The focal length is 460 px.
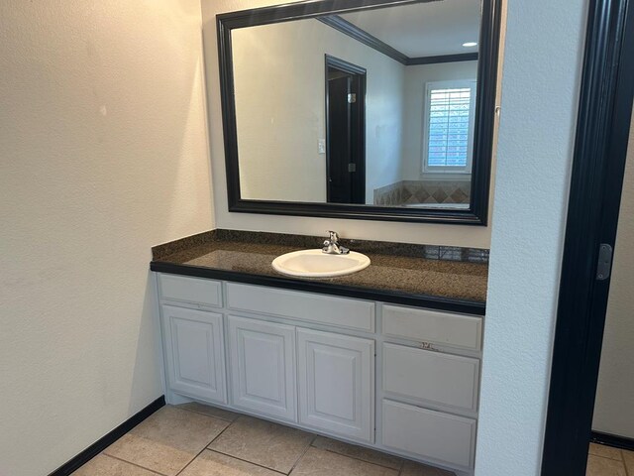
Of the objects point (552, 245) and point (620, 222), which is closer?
point (552, 245)

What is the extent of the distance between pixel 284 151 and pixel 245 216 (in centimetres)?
43

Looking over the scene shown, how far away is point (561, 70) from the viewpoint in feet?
2.68

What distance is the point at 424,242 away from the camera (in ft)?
7.04

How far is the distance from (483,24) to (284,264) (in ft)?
4.33

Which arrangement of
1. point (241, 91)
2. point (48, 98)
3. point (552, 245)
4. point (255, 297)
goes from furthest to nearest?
1. point (241, 91)
2. point (255, 297)
3. point (48, 98)
4. point (552, 245)

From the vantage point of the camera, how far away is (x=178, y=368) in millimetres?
2295

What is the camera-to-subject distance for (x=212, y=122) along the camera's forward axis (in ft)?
8.21

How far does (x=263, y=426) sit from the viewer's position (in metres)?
2.21

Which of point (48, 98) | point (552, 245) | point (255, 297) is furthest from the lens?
point (255, 297)

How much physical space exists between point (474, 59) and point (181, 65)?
1387 mm

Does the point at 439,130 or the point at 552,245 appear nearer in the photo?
the point at 552,245

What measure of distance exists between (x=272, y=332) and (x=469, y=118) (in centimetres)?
125

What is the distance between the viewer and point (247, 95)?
242 centimetres

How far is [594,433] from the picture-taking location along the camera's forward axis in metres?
2.07

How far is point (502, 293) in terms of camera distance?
921mm

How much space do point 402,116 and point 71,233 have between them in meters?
1.50

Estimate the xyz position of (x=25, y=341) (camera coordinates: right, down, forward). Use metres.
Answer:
(-1.08, 0.38, 1.69)

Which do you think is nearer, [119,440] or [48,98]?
[48,98]

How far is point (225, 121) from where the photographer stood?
2.46 m

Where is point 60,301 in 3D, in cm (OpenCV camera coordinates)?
(-101, 25, 181)

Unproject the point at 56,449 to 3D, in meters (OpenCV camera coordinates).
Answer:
(-1.05, 0.85, 1.84)

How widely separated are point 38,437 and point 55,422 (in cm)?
8
